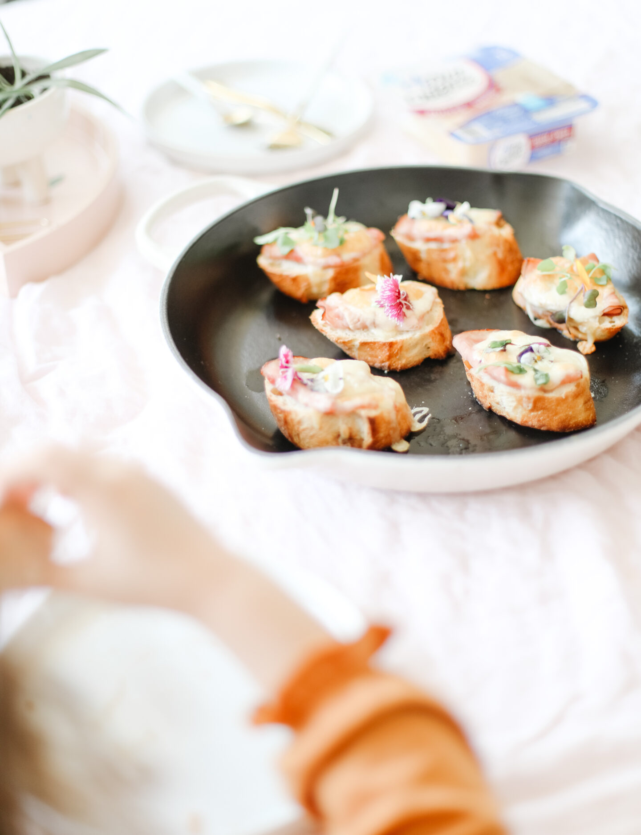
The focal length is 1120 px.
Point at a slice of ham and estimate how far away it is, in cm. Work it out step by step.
Pixel: (502, 370)
Edges: (452, 342), (579, 379)
Size in the image = √((579 - 452)² + (379 - 342)²) = 132 px
Physical size ≈ 7.5 cm
Depth = focal length × physical size / size in the image = 1120 × 7.5 / 132 = 63.6 cm
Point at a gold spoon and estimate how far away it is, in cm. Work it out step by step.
Pixel: (265, 106)
Edges: (203, 83), (333, 138)
Size in the image = √((333 - 203)² + (138 - 83)²) = 141 px
Physical size ≈ 11.2 cm
Depth = focal length × physical size / size in the image = 1120 × 11.2 / 141 = 89.0 cm
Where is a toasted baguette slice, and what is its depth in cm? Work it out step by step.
Pixel: (339, 410)
Edges: (265, 390), (422, 425)
Size in the image = √((422 - 265)² + (425 - 390)²) = 161 px
Physical size ≈ 8.8 cm
Depth = focal length × physical size / size in the image = 1120 × 8.8 / 161 = 61.2 cm
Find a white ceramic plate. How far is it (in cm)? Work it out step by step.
Pixel: (249, 141)
Edges: (146, 127), (371, 106)
Size in the image = √((371 - 146)² + (127 - 106)²) = 226 px
Physical size ≈ 18.1 cm
Depth = focal length × physical size / size in the image = 1120 × 18.1 / 226 = 89.7 cm
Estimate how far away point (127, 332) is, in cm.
71.3
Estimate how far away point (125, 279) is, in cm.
74.4
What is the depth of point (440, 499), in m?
0.598
